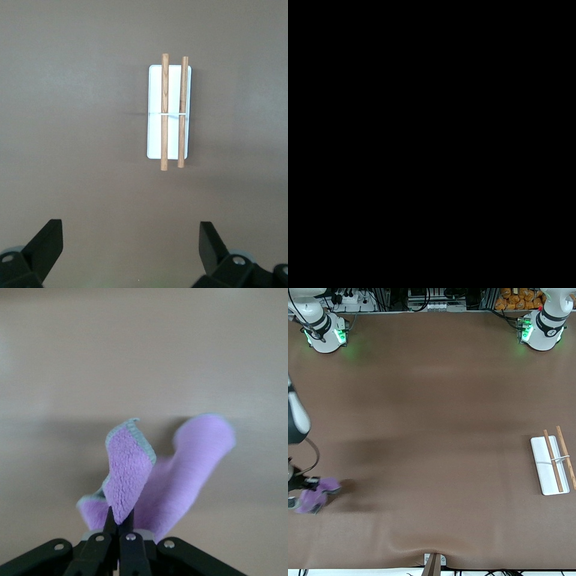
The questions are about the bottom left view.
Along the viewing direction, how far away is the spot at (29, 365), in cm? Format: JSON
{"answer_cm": 34.5}
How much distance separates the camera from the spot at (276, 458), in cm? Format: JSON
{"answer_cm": 31.9}
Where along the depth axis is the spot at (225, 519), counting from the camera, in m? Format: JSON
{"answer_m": 0.326}
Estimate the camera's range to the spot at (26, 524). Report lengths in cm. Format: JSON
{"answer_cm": 34.9}
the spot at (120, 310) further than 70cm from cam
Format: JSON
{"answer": false}
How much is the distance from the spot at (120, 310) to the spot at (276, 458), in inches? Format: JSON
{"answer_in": 11.9}
